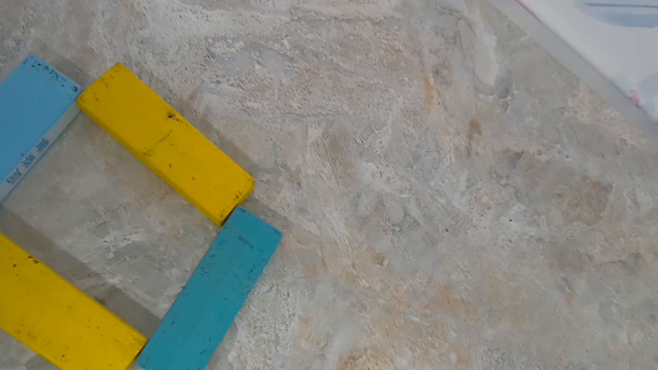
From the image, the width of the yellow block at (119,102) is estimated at 3.0 cm.
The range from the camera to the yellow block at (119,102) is 23.0 cm.
